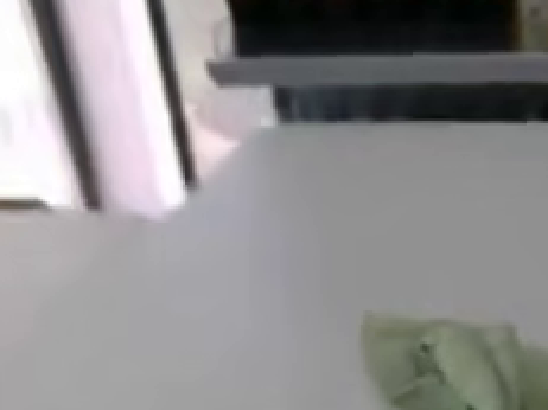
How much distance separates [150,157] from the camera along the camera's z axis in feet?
6.882

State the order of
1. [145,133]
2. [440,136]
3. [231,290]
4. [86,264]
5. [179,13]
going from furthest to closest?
1. [145,133]
2. [179,13]
3. [440,136]
4. [86,264]
5. [231,290]

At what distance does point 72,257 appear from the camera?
19.24 inches

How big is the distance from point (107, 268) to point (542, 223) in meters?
0.252

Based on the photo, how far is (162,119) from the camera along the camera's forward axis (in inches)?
80.28

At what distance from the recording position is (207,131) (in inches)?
74.68

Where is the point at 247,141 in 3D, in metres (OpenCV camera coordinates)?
(-0.018, -0.050, 0.647)

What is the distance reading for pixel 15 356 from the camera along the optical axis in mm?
398

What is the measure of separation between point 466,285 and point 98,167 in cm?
184.4

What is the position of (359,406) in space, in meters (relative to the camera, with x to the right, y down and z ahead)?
(0.036, 0.084, 0.320)

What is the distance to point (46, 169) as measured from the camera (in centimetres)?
220.6

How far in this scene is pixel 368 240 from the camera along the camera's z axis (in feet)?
1.495

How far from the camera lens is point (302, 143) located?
0.625m

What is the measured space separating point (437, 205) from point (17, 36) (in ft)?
5.847

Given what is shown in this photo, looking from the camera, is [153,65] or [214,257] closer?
[214,257]

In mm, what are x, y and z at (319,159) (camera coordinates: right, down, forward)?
(35, -32, 588)

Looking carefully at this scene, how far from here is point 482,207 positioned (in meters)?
0.478

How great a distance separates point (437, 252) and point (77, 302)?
19.7 cm

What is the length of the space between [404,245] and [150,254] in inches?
5.88

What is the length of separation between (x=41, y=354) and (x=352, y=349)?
0.152m

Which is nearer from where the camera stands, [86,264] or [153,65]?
[86,264]

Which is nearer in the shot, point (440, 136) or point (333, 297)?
point (333, 297)

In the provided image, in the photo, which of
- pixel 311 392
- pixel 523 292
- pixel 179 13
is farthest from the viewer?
pixel 179 13
